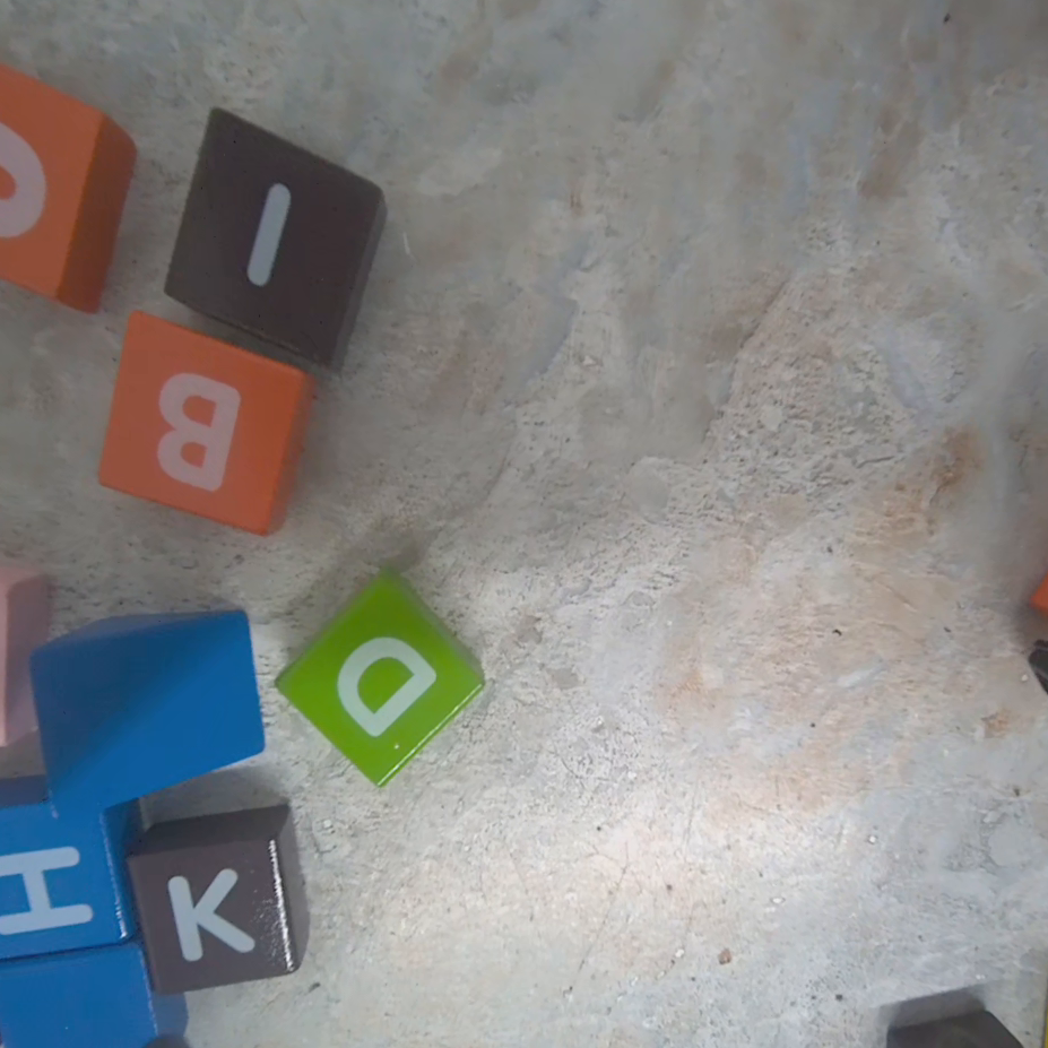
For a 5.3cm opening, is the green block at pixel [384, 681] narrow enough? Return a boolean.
true

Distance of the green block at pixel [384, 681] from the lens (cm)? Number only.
14.7

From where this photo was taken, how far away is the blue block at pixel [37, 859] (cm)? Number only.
14.4

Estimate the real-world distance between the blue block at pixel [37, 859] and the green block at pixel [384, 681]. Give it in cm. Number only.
7.2

